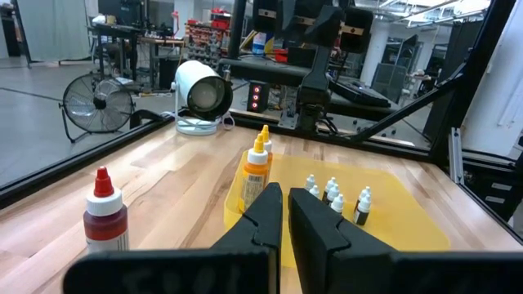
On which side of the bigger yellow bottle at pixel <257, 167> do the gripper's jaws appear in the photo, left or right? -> right
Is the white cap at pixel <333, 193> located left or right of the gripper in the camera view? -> right
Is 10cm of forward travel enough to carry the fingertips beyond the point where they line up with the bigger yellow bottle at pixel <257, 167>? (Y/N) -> N
